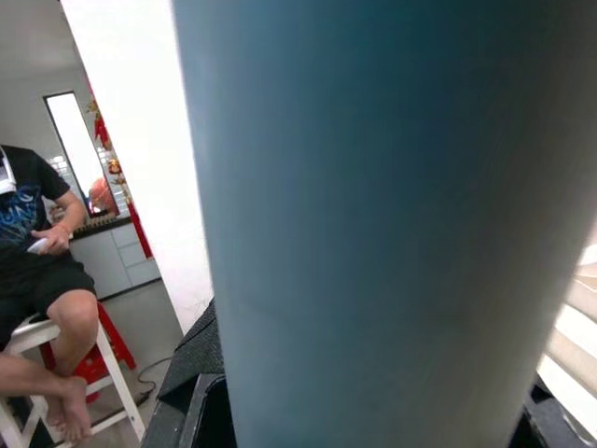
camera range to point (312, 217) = 47 mm
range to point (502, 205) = 45 mm
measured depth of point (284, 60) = 41 mm
